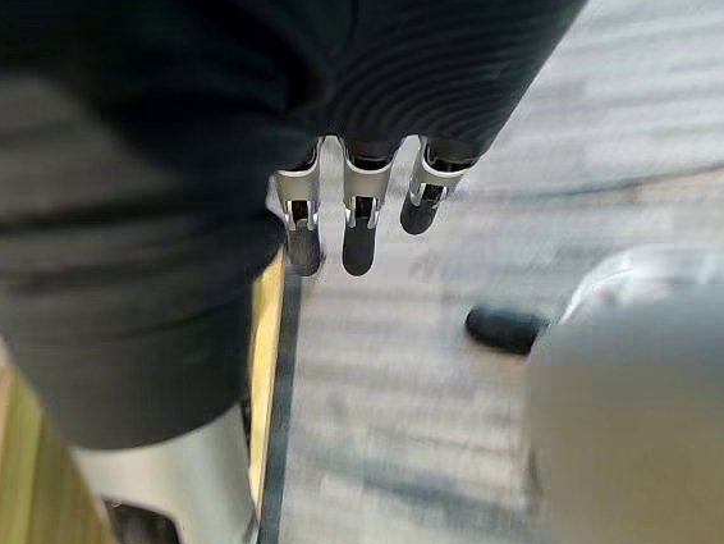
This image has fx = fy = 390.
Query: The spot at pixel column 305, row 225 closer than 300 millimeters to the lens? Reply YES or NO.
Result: YES
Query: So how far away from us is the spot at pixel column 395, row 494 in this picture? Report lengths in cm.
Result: 56.2 centimeters
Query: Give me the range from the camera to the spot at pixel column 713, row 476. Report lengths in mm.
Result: 104 millimeters
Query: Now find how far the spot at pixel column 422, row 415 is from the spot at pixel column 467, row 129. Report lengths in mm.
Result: 535 millimeters
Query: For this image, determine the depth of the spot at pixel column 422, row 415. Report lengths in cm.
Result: 57.0 centimeters
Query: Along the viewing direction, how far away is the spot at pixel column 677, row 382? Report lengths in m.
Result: 0.121 meters
